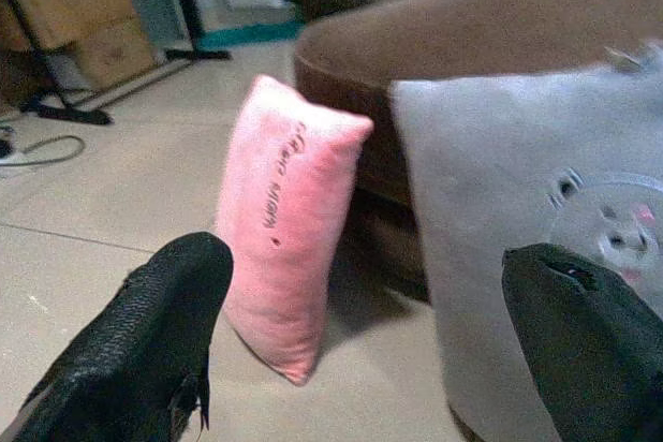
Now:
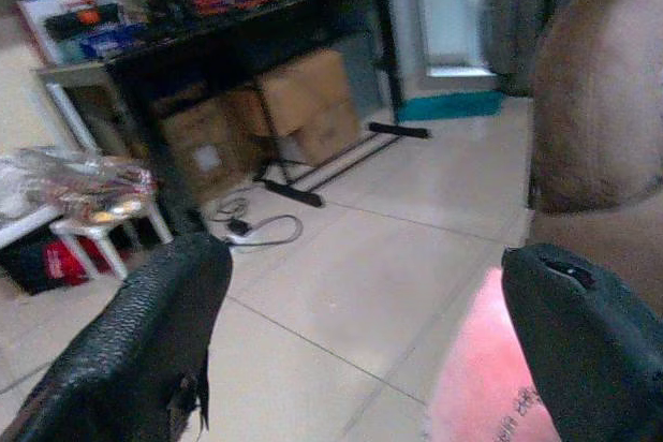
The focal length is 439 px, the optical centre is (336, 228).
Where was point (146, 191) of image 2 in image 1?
out of view
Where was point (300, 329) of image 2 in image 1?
[77, 233]
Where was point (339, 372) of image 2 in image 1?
[124, 261]
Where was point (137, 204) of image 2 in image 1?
out of view
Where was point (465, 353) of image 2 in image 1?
[232, 155]
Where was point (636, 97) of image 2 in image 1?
out of view
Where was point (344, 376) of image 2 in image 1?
[131, 263]
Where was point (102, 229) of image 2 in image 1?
out of view
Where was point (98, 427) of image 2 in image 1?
on the gripper
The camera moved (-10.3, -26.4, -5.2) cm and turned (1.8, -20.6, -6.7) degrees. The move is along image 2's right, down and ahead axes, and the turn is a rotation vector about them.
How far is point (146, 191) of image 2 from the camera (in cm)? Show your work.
Match in image 1: out of view, so can't triangulate
Depth by eye ≈ 141.1 cm
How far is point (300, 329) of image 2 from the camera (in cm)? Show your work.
Match in image 1: (77, 233)
Lens distortion: small
Corrected for the turn = (77, 233) rotated by (-1.8, 20.6, 6.7) degrees = (259, 227)
Parallax in y = 227 - 329 = -102 px
Pixels from centre = 227 - 228 = -1 px
Depth = (focal length × move down - pixels from centre × move ahead) / parallax = (439 × (-26.4) - (-1) × (-5.2)) / (-102) = (-11589.6 - 5.2) / (-102) = -11594.8 / (-102) = 113.7 cm
